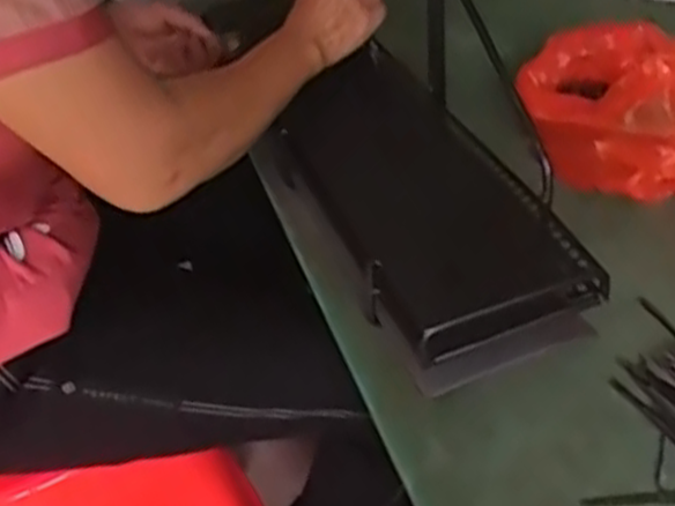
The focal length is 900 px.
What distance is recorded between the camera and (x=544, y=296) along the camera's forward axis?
63.2cm

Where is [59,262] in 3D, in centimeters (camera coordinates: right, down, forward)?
(-21.9, 0.8, 72.6)

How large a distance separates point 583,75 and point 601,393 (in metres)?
0.391

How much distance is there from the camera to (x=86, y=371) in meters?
0.768

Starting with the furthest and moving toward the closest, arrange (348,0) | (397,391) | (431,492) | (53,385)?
(348,0) → (53,385) → (397,391) → (431,492)

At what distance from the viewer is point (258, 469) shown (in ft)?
4.339

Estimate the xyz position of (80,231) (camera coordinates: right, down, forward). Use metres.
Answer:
(-0.217, -0.018, 0.779)

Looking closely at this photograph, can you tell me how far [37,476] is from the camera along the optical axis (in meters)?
0.782

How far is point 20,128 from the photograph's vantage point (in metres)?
0.667

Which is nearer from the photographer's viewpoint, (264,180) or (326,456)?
(264,180)

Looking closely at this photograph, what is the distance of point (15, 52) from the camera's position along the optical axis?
1.818ft

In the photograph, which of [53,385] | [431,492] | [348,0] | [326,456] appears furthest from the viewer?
[326,456]

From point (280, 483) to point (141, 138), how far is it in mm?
725

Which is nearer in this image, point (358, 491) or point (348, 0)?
point (348, 0)

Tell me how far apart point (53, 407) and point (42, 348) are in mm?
49

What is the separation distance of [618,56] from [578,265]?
0.346 meters

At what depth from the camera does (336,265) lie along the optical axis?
2.469 feet

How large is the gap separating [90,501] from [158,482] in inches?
2.35

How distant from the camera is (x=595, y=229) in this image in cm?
73.9

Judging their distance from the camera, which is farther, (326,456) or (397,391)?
(326,456)

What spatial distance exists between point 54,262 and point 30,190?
0.061 m

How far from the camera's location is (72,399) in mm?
735

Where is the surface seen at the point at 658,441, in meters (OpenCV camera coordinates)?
(0.211, 0.125, 0.584)
